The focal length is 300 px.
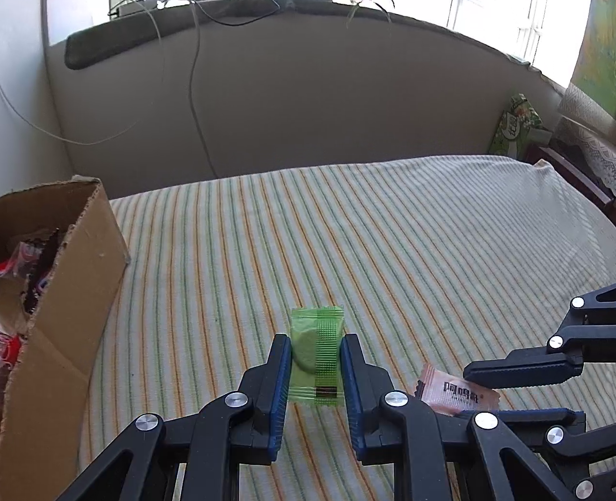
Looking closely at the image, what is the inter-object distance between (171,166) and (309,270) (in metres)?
0.498

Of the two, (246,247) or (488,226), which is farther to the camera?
(488,226)

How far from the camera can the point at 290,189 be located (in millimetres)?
249

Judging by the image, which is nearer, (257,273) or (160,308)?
(160,308)

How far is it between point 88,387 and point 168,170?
1.733 ft

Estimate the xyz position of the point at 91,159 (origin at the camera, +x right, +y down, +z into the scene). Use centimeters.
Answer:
(-44.4, -19.3, 46.9)

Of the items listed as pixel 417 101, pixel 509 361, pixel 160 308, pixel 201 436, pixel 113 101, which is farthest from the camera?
pixel 417 101

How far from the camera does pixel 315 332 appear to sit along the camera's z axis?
0.407 ft

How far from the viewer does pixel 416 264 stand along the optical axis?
0.198 meters

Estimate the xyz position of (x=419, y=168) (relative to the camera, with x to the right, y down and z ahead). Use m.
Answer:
(0.120, -0.091, 0.299)

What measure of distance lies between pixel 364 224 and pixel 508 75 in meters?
0.860

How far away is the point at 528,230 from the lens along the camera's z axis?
242 millimetres

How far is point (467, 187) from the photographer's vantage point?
28.0 cm

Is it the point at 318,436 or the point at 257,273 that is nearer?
the point at 318,436

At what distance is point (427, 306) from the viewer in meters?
0.173

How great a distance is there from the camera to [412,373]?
14.1 cm

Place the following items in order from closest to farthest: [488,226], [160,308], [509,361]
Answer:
[509,361]
[160,308]
[488,226]

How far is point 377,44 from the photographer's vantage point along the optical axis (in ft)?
1.646

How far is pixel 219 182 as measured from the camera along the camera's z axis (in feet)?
0.834

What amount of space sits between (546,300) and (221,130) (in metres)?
0.581

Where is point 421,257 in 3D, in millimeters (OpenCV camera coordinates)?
(81, 5, 203)

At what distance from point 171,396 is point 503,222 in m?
0.303

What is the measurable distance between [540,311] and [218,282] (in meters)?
0.233
